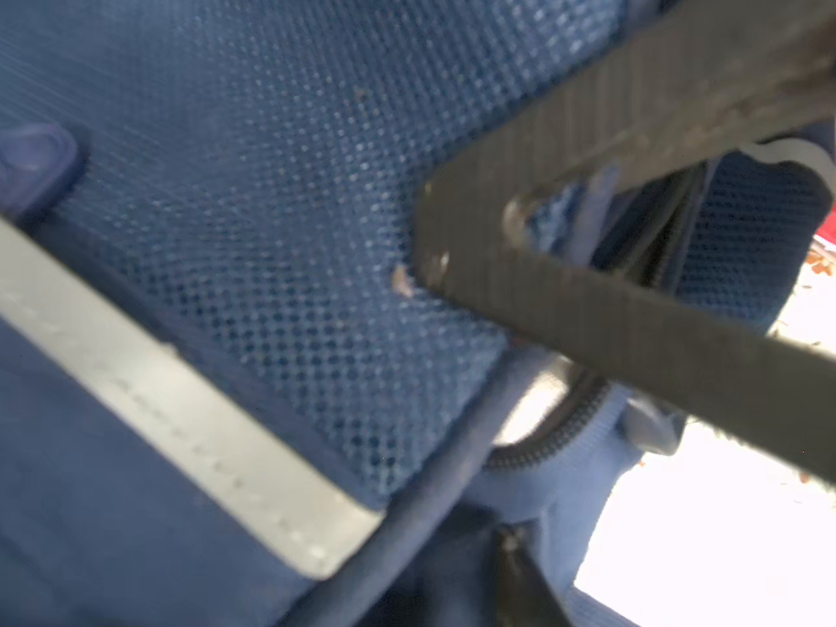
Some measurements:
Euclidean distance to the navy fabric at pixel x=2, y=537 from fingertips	6.9cm
